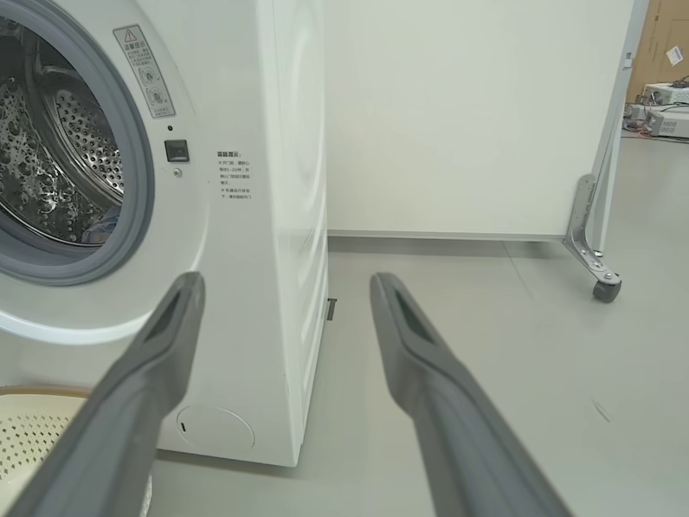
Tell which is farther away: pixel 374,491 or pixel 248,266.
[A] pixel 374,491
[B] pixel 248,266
[A] pixel 374,491
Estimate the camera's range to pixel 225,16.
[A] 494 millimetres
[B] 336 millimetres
[B] 336 millimetres
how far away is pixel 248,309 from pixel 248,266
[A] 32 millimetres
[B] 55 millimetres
[B] 55 millimetres
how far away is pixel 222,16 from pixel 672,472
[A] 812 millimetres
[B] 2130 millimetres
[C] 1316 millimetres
[A] 812 millimetres
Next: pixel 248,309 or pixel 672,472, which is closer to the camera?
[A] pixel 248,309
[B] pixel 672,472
[A] pixel 248,309
